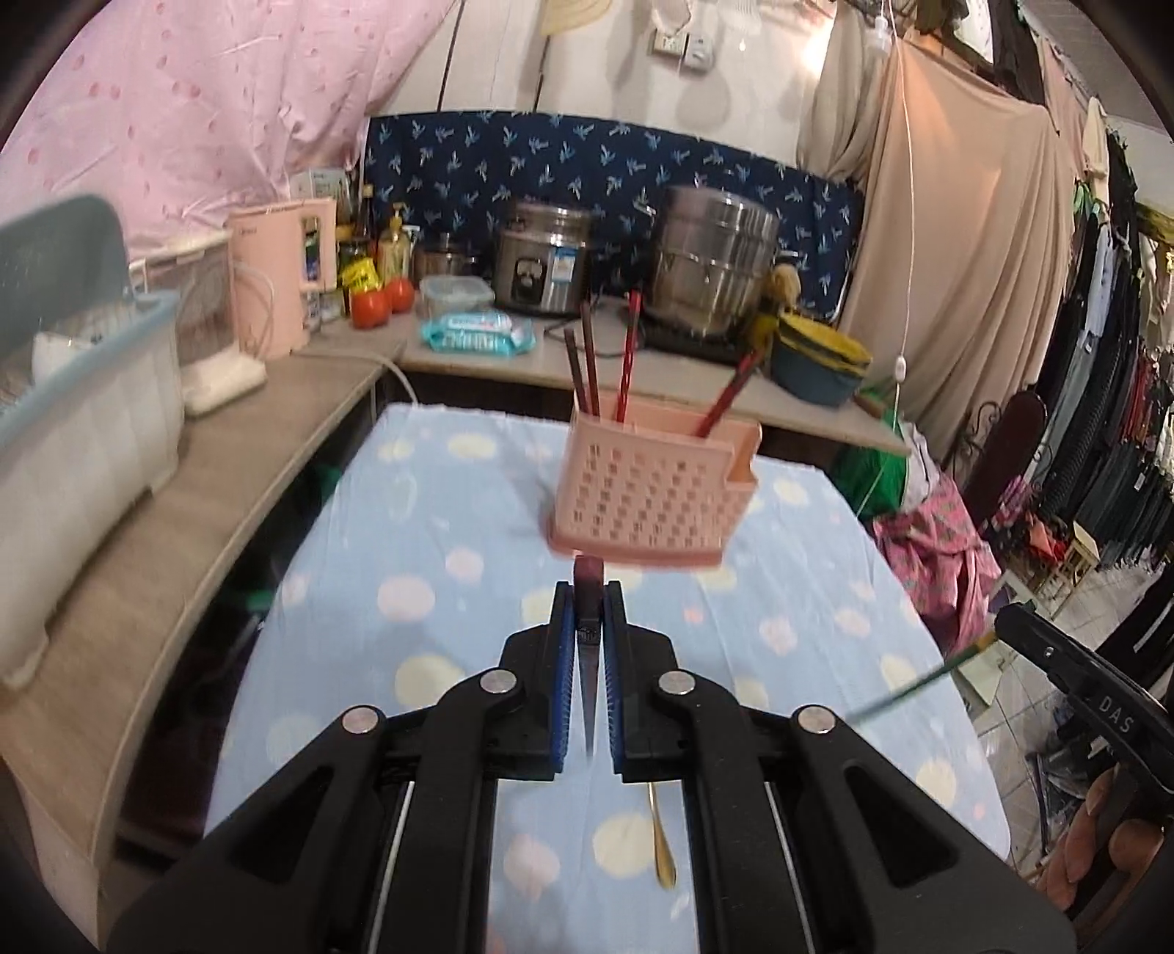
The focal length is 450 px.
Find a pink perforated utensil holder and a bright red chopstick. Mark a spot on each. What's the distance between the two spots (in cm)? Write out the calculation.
Pink perforated utensil holder: at (646, 492), depth ~ 39.3 cm
Bright red chopstick: at (735, 382), depth ~ 40.5 cm
Difference across the image ~ 13.5 cm
Depth difference = 40.5 - 39.3 = 1.2 cm
Distance = sqrt(difference across the image**2 + depth difference**2) = sqrt(13.5**2 + 1.2**2) = 13.6 cm
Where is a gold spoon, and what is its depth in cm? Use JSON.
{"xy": [662, 856], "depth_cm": 21.3}
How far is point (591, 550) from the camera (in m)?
0.428
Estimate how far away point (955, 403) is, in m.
1.075
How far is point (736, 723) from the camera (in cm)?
6.1
